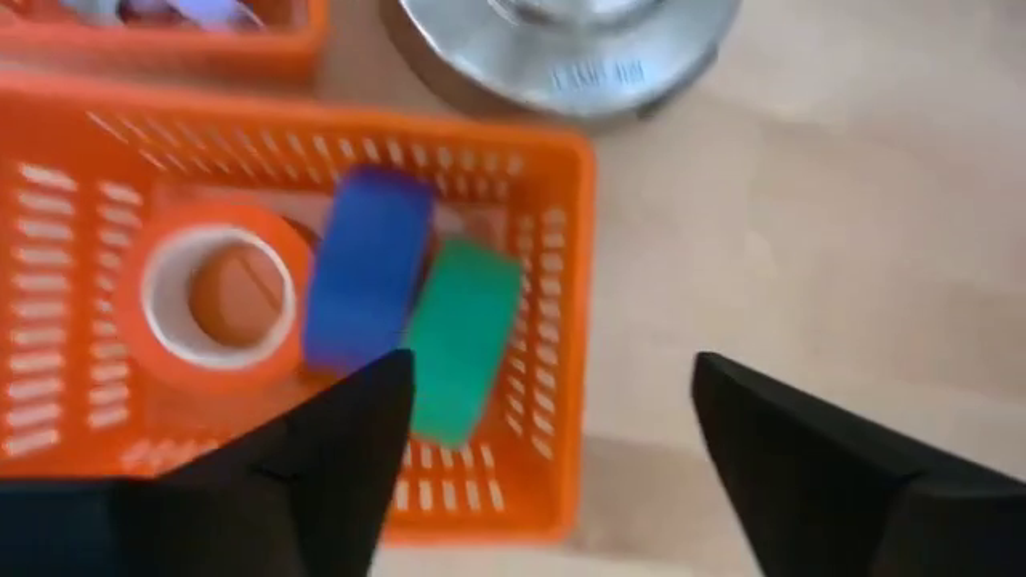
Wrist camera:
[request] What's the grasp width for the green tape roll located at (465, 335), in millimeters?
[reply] around 25mm
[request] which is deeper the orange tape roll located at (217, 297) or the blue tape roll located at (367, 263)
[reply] the orange tape roll
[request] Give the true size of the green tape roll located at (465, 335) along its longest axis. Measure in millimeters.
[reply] around 54mm
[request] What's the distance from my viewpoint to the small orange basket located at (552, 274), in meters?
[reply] around 0.160m
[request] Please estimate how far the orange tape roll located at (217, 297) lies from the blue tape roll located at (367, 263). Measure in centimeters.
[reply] around 8.5cm
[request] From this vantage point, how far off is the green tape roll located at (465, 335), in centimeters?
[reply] around 13.3cm
